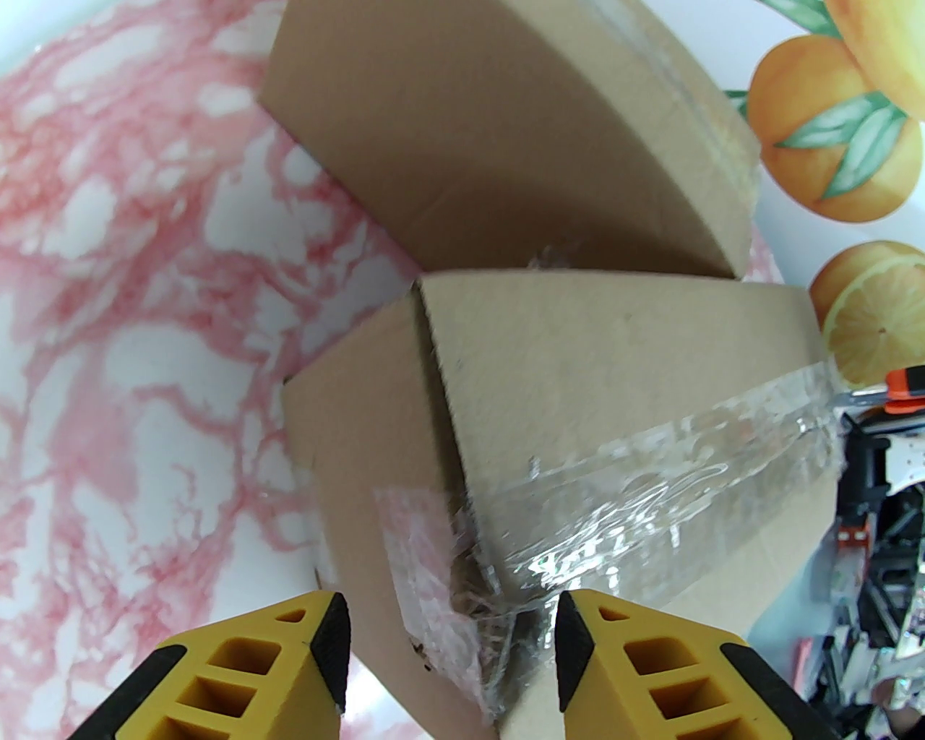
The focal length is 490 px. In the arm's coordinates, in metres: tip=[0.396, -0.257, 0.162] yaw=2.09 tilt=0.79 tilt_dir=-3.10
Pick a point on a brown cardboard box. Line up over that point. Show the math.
Brown cardboard box: pixel (499, 132)
Where the gripper would land: (297, 523)
Gap right in the image: about 0.048 m
Gap up in the image: about 0.156 m
Image right, in the arm's axes = (cos(yaw), sin(yaw)) = (cos(2.09), sin(2.09)) = (-0.496, 0.868)
Image up, in the arm's axes = (-sin(yaw), cos(yaw)) = (-0.868, -0.496)
Move = gap right * image right + gap up * image up = 0.048 * (-0.496, 0.868) + 0.156 * (-0.868, -0.496) = (-0.159, -0.036) m
Goal = tip + move = (0.396, -0.257) + (-0.159, -0.036) = (0.237, -0.293) m
Length of the move = sqrt((-0.159)^2 + (-0.036)^2) = 0.163 m
Lined up already (within 0.02 m)? 0.163 >= 0.02, so no
